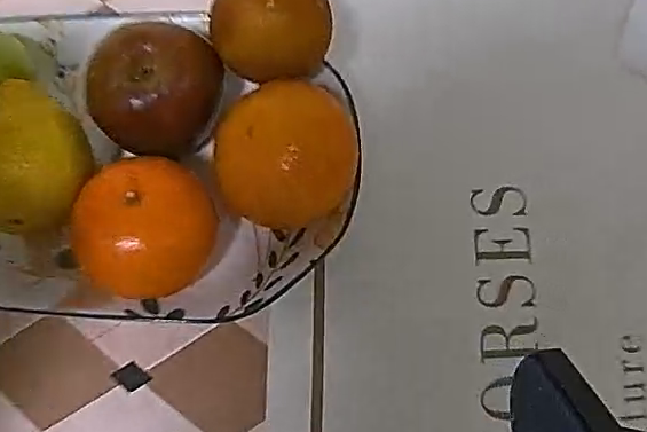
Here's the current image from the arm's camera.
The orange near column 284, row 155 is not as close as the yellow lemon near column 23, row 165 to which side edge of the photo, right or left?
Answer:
Left.
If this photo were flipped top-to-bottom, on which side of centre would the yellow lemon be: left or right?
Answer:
Left.
